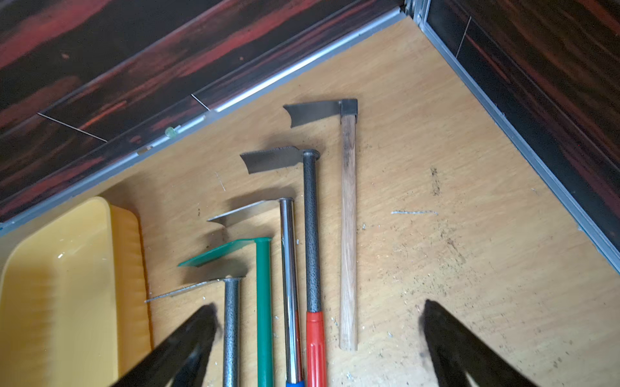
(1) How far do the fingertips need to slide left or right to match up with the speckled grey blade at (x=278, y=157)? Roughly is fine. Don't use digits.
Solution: six centimetres to the left
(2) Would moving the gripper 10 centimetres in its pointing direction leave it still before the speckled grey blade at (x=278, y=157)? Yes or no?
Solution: yes
